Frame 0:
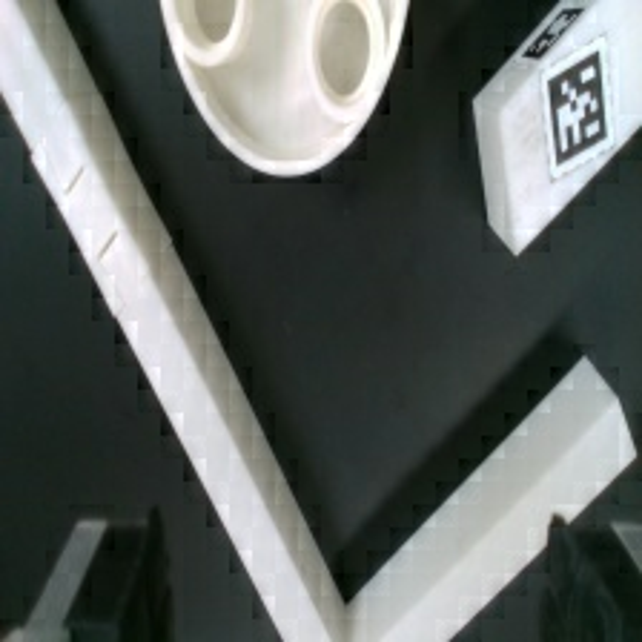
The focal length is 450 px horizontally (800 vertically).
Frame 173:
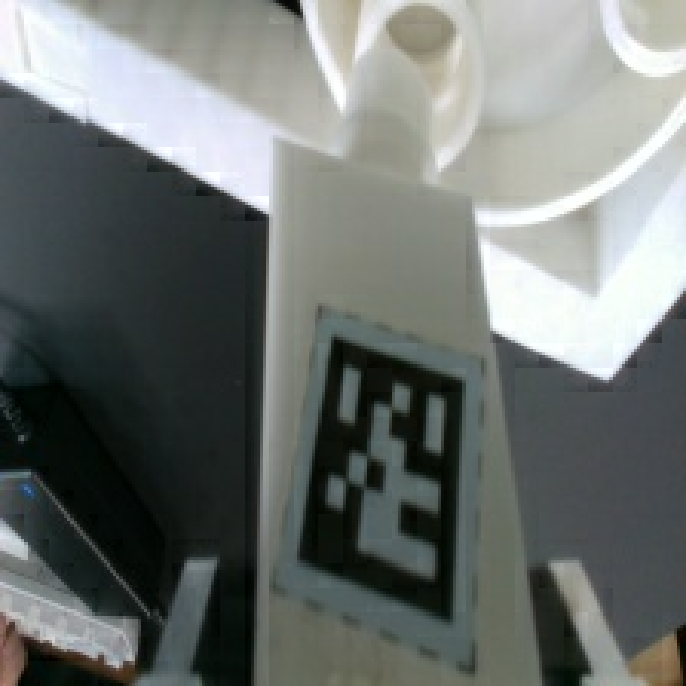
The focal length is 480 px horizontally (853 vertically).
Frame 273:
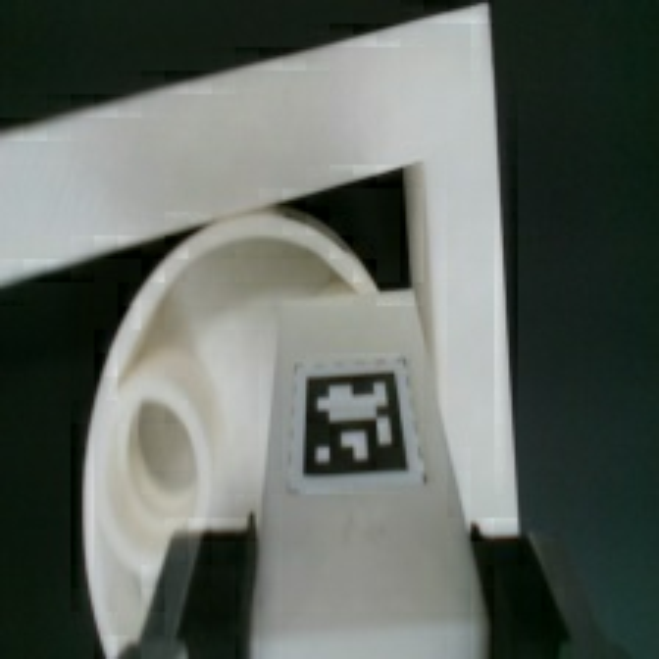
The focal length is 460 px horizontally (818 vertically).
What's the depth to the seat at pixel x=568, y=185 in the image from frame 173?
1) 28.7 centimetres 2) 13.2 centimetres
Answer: 2
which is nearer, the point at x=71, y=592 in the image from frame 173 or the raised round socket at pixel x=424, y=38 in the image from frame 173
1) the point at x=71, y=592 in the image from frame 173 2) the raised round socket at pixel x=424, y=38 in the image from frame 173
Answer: 2
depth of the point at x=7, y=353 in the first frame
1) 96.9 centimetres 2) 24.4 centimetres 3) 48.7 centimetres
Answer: 2
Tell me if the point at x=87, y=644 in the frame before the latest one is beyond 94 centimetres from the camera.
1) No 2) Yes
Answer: 1
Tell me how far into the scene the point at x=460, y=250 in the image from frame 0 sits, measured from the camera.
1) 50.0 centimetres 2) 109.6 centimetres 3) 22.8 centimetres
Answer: 3
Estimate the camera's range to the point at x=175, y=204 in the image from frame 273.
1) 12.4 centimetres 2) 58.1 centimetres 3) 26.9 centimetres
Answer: 1
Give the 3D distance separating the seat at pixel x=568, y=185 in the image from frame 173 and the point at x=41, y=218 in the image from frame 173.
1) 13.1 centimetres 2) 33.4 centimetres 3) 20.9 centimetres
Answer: 3
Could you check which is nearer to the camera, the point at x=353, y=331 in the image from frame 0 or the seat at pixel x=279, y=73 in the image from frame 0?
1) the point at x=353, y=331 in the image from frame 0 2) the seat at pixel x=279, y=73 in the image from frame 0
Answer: 2
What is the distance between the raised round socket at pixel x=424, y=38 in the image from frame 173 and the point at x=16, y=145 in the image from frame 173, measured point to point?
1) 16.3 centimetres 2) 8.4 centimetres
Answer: 1
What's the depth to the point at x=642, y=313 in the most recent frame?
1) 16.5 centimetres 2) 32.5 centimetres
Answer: 1
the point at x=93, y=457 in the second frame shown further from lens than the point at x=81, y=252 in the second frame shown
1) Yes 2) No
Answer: 1
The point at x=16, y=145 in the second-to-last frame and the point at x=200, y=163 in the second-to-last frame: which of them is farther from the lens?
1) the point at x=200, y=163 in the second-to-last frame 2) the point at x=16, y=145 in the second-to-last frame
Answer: 2
